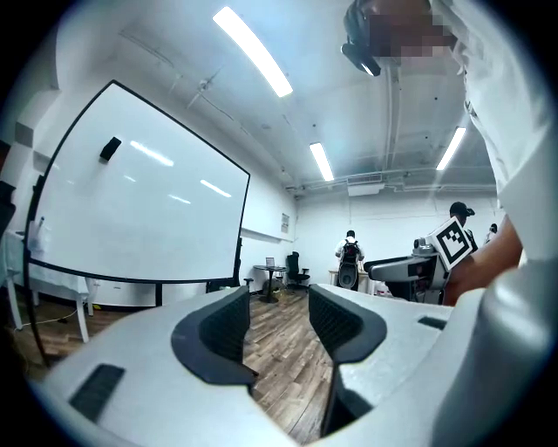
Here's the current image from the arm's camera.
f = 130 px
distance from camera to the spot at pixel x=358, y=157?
9.3 ft
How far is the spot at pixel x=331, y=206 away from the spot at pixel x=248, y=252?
10.1 ft
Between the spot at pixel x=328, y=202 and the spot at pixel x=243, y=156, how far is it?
10.1 ft
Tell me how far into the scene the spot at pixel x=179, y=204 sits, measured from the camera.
2.1 ft
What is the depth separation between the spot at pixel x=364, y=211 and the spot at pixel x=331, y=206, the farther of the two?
1.8 ft
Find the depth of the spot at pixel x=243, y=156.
9.0 ft
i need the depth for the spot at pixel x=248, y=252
9.5 ft
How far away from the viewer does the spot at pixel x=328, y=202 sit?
14.3 ft
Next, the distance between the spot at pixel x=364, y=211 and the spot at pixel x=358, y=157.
5.5 ft
